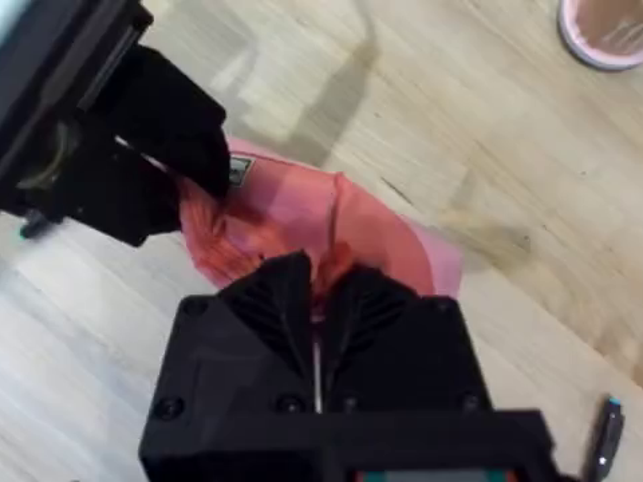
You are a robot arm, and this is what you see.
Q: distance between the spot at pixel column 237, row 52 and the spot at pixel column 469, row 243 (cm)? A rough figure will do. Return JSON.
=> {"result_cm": 22}
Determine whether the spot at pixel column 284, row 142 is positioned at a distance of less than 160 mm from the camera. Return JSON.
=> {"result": false}
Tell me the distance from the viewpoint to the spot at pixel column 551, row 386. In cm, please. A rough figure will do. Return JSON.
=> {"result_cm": 36}
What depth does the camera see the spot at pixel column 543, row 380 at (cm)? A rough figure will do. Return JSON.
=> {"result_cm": 36}
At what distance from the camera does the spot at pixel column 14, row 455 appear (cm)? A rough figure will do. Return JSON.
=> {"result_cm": 37}
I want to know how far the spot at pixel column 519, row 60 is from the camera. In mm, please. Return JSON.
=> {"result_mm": 365}
